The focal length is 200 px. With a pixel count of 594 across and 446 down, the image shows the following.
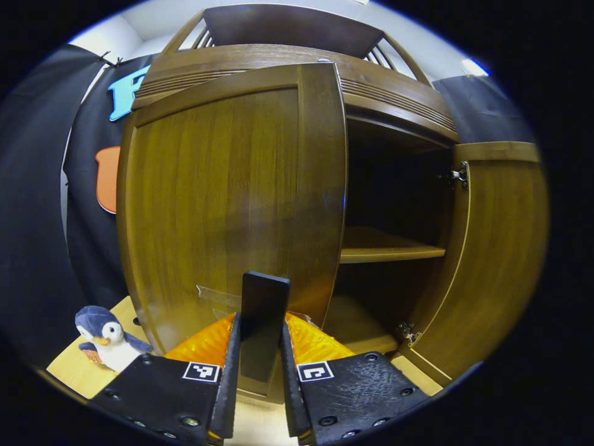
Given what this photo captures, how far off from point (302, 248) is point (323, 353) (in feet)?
0.260

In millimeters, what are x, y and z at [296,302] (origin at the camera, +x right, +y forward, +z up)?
(1, 141, -69)

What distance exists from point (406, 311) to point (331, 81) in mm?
479

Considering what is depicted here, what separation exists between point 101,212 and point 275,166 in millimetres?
751

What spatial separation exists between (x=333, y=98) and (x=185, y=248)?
188 mm

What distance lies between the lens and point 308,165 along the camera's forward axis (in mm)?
126

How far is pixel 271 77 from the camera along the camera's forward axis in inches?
4.52

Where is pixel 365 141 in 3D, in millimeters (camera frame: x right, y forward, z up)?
(137, 337, 175)

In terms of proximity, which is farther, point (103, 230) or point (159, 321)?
point (103, 230)

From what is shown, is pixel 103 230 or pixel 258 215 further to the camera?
pixel 103 230

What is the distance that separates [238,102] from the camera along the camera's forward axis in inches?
4.97

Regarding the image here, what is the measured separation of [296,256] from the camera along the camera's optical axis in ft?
0.451

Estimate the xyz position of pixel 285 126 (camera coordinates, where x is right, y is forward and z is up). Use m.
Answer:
(-0.005, 0.124, 0.076)

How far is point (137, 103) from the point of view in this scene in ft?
0.492

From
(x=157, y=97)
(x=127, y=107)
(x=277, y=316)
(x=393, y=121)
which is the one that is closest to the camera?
(x=277, y=316)

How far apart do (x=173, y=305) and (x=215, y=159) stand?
0.619ft

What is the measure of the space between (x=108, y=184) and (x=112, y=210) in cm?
11.3

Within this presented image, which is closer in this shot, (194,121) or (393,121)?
(194,121)

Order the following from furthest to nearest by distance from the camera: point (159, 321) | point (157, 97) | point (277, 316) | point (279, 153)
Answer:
point (159, 321), point (157, 97), point (279, 153), point (277, 316)

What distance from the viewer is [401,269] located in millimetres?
422

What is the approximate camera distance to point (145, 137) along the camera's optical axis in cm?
15.3

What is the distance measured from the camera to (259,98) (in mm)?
122

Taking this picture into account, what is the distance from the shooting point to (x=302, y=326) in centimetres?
11.0
